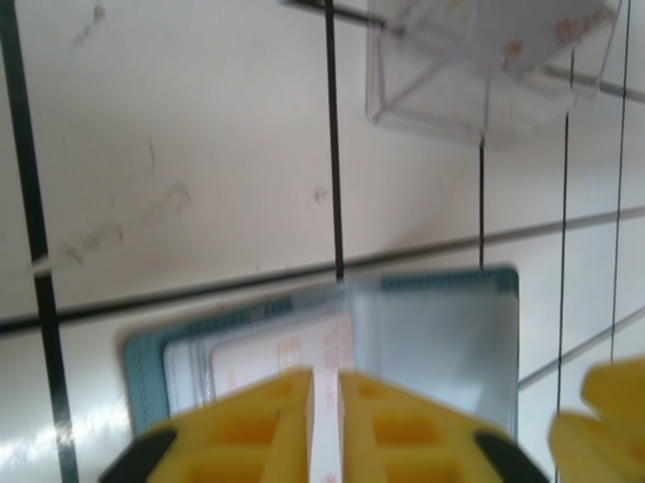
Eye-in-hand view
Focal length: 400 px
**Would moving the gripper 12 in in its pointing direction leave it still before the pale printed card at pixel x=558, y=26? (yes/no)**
No.

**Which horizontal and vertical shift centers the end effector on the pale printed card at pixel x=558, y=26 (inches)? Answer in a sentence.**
Shift 4.0 in right and 3.2 in up.

